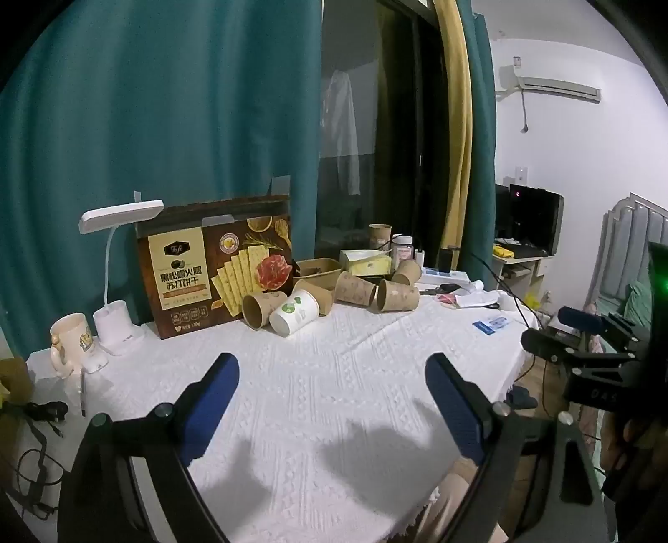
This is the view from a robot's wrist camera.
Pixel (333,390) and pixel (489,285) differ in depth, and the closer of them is pixel (333,390).
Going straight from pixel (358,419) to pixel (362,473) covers 8.5 centimetres.
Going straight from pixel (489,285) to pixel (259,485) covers 134.4 centimetres.
